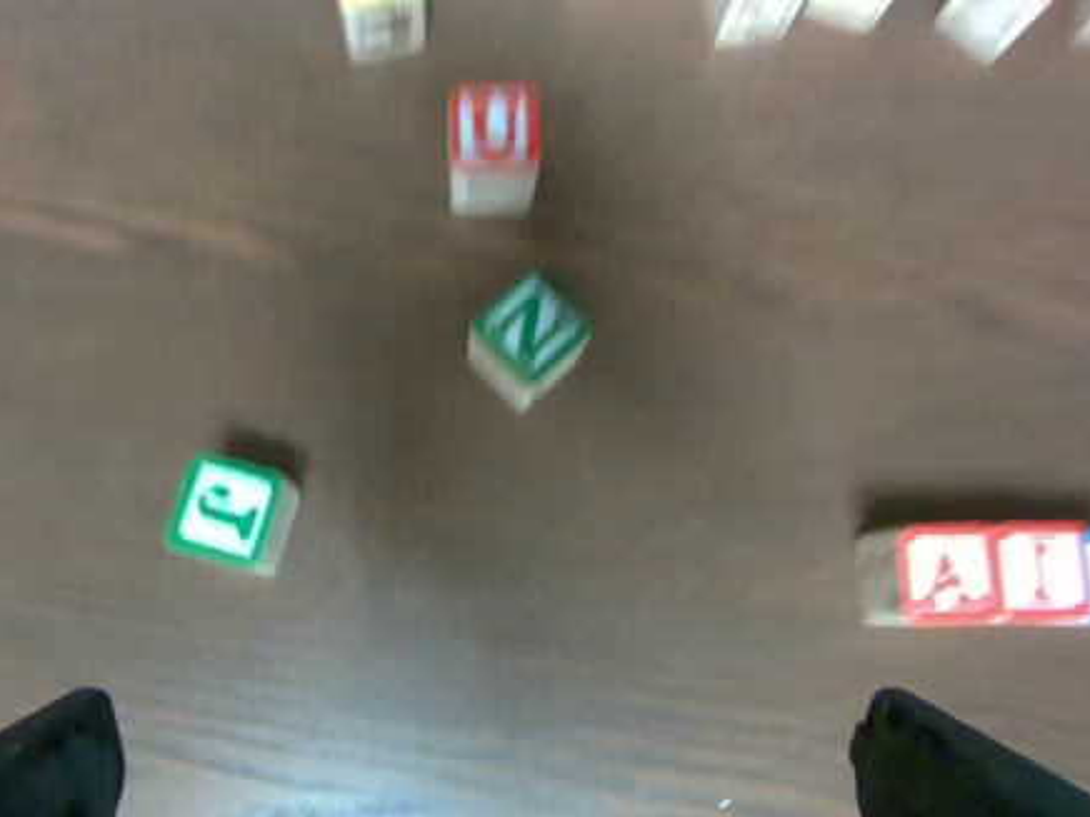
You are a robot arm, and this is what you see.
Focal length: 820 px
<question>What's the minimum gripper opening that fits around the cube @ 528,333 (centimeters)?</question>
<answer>3.6 centimeters</answer>
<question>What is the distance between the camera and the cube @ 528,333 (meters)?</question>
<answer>0.265 meters</answer>
